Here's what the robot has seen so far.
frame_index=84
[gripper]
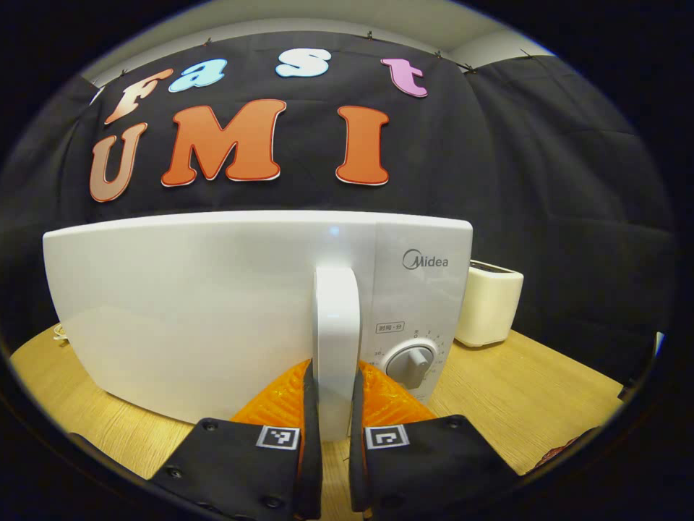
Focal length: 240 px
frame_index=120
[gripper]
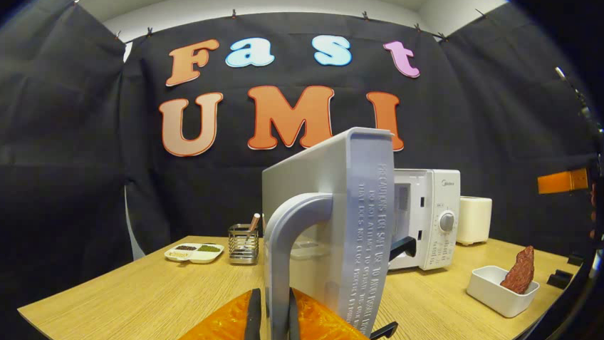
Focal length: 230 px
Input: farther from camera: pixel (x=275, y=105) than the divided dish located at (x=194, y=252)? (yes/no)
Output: yes
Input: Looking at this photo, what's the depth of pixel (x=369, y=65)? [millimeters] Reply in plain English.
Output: Depth: 982mm.
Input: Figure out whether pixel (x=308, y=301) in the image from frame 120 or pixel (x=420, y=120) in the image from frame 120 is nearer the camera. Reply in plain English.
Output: It's pixel (x=308, y=301) in the image from frame 120.
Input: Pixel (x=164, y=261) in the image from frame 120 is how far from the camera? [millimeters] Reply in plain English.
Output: It's roughly 488mm from the lens.
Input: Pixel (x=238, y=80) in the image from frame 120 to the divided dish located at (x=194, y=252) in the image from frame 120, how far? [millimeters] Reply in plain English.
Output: Straight line: 825mm.
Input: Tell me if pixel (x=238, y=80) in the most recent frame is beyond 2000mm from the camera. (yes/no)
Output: no
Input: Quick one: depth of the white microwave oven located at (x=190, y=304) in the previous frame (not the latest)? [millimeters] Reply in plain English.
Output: Close to 116mm.
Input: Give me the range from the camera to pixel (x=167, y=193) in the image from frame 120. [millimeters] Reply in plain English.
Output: Its depth is about 919mm.
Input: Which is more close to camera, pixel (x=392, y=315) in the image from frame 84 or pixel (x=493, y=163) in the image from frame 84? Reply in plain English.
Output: Closer: pixel (x=392, y=315) in the image from frame 84
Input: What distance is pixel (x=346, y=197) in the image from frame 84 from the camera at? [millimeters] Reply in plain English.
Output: Around 633mm.
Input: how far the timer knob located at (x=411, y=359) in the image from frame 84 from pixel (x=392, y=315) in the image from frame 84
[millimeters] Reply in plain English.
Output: About 41mm apart.
